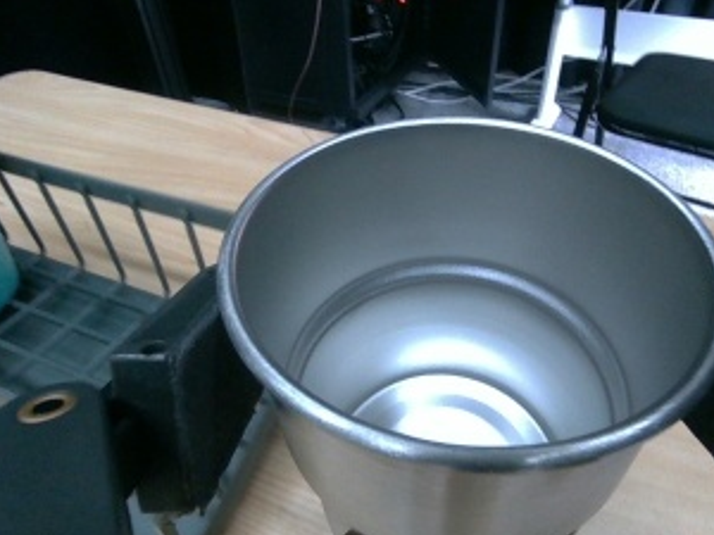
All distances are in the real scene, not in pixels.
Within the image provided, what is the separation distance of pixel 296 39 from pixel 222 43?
0.668ft

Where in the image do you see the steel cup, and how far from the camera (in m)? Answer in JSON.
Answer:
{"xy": [474, 336], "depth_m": 0.127}

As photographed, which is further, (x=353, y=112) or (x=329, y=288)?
(x=353, y=112)

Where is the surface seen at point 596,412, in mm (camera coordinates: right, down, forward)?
(49, 30, 102)

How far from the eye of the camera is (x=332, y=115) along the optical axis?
63.47 inches

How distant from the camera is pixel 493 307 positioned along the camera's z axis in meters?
0.123

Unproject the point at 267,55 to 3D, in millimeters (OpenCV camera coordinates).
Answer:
(-243, -587, 1452)

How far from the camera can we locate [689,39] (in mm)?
1320

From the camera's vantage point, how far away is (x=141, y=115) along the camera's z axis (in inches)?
20.00

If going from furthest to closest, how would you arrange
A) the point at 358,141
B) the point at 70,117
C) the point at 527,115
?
the point at 527,115 → the point at 70,117 → the point at 358,141

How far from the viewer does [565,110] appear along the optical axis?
5.878 ft

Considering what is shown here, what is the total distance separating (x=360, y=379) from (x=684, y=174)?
1.718 m

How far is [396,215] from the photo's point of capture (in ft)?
0.366

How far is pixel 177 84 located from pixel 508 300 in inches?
62.47

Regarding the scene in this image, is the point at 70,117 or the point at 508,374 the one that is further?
the point at 70,117

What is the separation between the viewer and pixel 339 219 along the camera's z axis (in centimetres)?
10.3

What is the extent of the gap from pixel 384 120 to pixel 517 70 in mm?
577

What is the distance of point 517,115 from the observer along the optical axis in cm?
180.2
